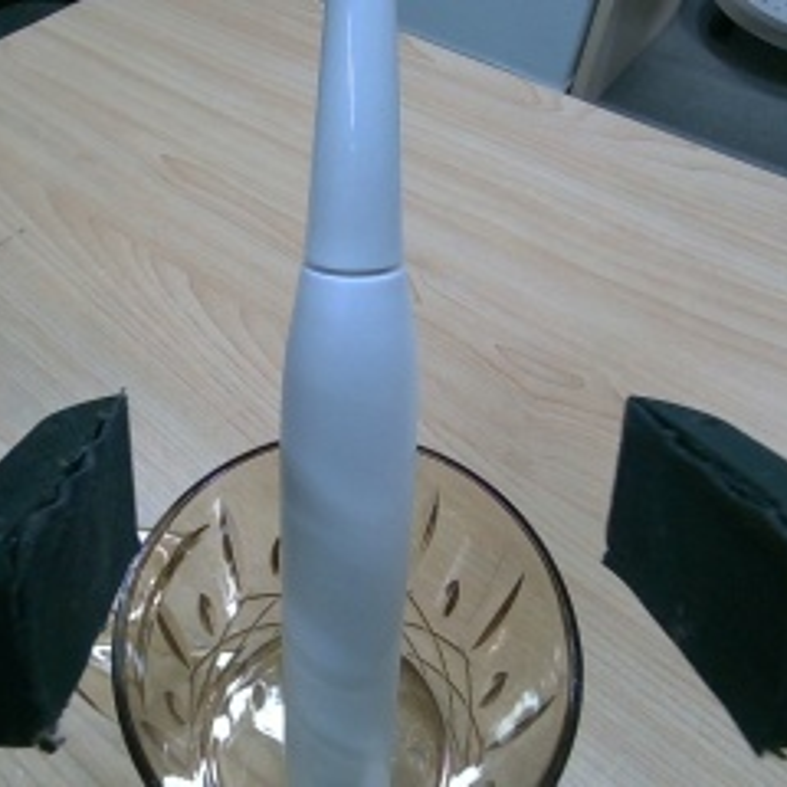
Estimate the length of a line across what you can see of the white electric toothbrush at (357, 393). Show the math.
Real size: about 1.7 cm
Edge pixels: (283, 393), (414, 393)
Size in pixels = 414 - 283 = 131 px
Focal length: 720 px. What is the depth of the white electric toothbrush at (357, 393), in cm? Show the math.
Depth = focal length * real size / size in pixels = 720 * 1.7 / 131 = 9.3 cm
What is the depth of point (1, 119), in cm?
37.9
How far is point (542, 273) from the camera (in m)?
0.311
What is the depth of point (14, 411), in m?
0.269
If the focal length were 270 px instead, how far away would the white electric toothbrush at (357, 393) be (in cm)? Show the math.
Depth = focal length * real size / size in pixels = 270 * 1.7 / 131 = 3.5 cm
